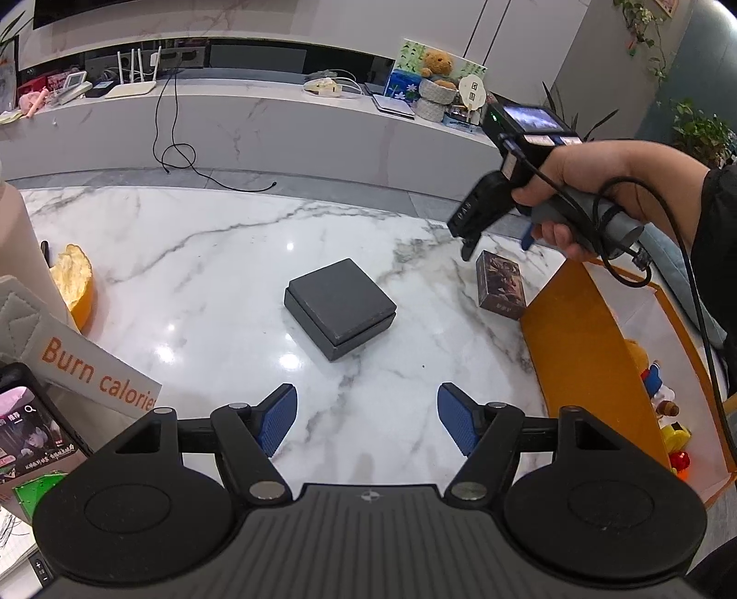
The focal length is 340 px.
How far does the surface at (x=228, y=145) lie from the point of view of this shot? Answer in metres.

1.077

At what distance from the camera does the surface at (x=140, y=117) appear? Answer in metres.

0.884

Please report the distance between the lens and the marble table located at (x=208, y=276). Answer in metres. It may not be in the frame, in which case answer not visible.

0.316

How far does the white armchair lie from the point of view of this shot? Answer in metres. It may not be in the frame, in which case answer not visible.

not visible

Locate an orange bin with one point. It may not be in the frame, in which case answer not visible.

(x=580, y=340)

